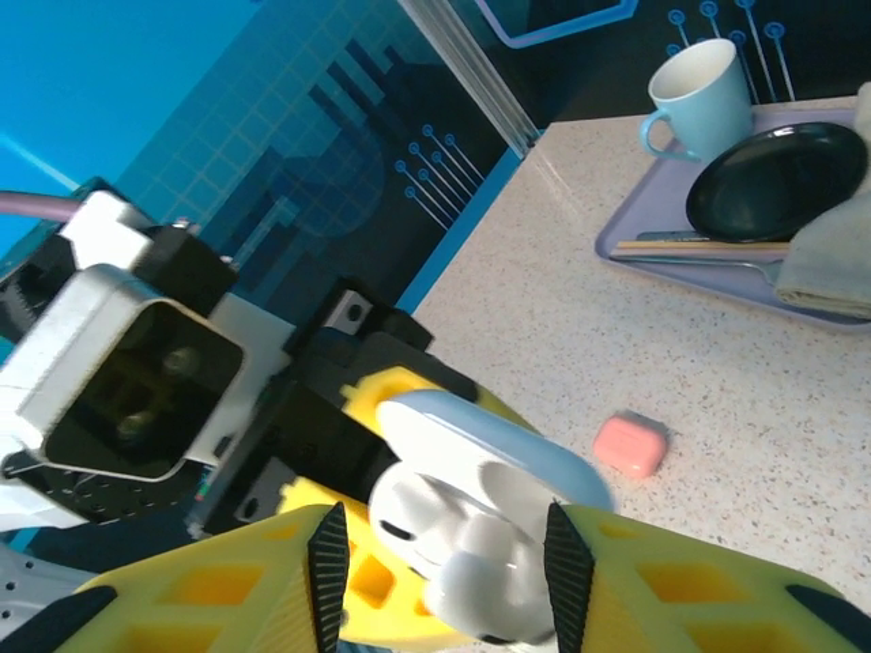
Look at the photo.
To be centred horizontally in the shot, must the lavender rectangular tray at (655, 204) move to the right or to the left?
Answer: Left.
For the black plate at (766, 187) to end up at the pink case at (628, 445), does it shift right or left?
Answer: Left.
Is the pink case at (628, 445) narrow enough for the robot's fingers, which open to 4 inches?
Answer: Yes.
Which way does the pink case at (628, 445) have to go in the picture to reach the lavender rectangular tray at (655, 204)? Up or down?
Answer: Up.
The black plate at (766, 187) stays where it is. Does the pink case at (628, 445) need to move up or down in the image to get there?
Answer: Up.
